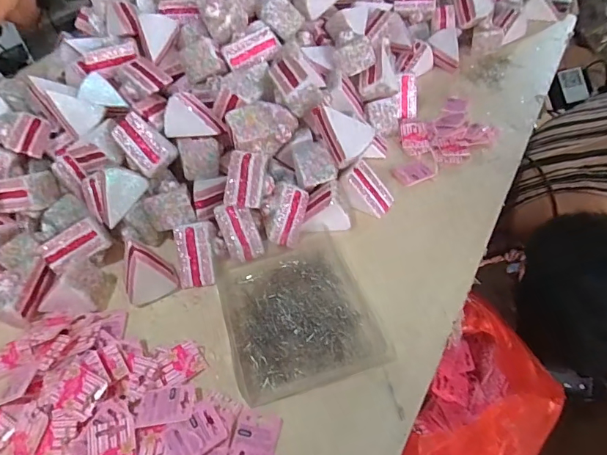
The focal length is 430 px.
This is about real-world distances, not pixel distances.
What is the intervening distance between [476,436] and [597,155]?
2.022ft

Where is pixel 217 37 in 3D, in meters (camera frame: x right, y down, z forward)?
(-0.153, -0.337, 0.770)

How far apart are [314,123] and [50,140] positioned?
1.526 ft

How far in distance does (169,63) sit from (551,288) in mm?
785

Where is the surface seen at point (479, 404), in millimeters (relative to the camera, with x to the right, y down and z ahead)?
(304, 305, 747)

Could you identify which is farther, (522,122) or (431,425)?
(522,122)

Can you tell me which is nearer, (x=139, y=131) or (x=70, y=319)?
(x=70, y=319)

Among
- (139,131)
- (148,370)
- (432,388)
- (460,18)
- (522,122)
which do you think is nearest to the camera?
(148,370)

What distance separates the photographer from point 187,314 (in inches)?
23.44

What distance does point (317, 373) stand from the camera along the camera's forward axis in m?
0.53

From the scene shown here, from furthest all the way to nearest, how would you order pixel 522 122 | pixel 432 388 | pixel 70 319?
pixel 522 122, pixel 432 388, pixel 70 319

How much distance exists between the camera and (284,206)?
65.5 cm

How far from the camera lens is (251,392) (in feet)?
1.69

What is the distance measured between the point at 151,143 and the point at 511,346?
659mm

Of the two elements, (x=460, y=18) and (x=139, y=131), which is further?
(x=460, y=18)

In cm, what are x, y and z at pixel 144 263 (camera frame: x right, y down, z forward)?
(-20.7, 4.6, 56.4)

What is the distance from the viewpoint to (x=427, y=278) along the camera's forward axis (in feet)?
2.02

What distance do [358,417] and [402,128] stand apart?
0.56 m

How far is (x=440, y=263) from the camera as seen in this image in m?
0.64

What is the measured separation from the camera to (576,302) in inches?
26.45

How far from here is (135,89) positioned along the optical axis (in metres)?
0.74

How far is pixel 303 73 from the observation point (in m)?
0.68

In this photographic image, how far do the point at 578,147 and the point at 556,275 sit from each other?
1.079 feet
